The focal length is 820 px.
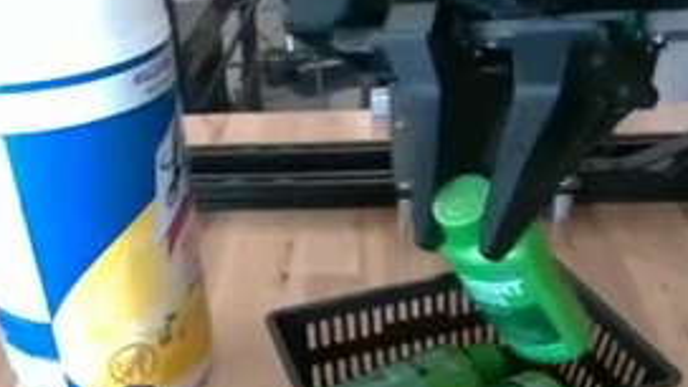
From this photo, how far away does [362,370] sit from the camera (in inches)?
16.42

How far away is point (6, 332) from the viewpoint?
0.39 m

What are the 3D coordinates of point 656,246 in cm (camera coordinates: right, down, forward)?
(20.6, 3.7, 55.2)

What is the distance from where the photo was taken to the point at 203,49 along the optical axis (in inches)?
85.12

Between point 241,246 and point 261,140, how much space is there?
172 mm

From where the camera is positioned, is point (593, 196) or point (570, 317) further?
point (593, 196)

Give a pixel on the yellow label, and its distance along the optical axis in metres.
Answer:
(127, 314), 0.378 metres

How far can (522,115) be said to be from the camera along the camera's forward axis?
0.27m

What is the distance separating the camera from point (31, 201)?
343 mm

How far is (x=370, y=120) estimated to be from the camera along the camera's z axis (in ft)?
2.44

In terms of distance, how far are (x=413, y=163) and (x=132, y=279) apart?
15.1cm

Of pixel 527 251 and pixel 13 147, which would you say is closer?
pixel 527 251

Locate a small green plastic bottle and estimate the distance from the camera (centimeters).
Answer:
[512, 292], 29.4 centimeters

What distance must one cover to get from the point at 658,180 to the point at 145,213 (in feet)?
1.29

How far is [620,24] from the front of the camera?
263 millimetres

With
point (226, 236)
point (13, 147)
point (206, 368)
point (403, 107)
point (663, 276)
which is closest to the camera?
point (403, 107)

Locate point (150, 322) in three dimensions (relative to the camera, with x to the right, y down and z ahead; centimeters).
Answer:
(-9.4, 6.2, 38.7)

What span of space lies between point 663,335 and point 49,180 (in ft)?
1.11

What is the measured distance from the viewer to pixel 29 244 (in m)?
0.35
